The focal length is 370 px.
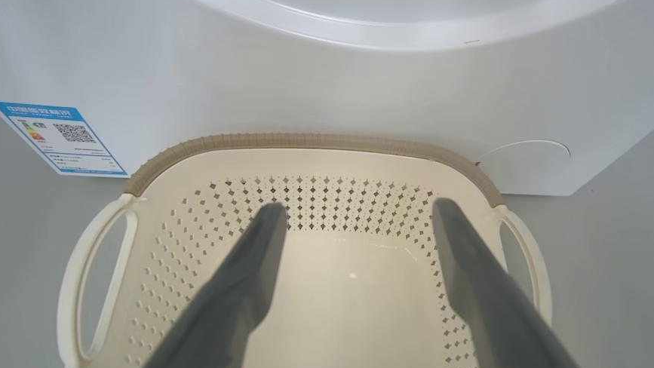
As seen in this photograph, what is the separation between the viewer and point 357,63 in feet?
0.81

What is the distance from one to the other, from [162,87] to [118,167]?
143 millimetres

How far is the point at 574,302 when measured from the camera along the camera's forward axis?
0.38 metres

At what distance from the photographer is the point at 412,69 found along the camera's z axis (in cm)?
25.0

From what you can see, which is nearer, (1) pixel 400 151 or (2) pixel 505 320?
(2) pixel 505 320

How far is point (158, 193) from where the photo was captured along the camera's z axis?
11.23 inches

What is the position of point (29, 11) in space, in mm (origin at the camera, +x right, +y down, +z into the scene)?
(-176, -102, 221)

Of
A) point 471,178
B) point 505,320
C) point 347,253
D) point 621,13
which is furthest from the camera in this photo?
point 347,253

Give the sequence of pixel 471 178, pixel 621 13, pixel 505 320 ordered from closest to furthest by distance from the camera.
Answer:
pixel 505 320 < pixel 621 13 < pixel 471 178

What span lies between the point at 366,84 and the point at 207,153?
0.13 m

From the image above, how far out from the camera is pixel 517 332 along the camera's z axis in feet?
0.20

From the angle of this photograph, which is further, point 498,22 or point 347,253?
point 347,253

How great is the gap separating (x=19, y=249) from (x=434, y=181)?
40.5 cm

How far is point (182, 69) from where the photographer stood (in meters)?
0.26

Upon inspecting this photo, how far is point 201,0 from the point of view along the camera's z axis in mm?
212

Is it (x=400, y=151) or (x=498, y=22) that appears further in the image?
(x=400, y=151)

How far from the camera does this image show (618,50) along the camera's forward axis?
22.3cm

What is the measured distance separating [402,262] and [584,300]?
0.20 metres

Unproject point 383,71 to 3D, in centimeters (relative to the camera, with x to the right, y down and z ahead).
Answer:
(4.0, -7.9, 25.3)

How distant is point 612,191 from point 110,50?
56.3 centimetres

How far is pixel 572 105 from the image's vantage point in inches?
10.89

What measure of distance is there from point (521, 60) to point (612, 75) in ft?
0.25

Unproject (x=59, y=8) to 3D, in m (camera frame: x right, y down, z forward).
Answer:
(-0.157, -0.103, 0.219)
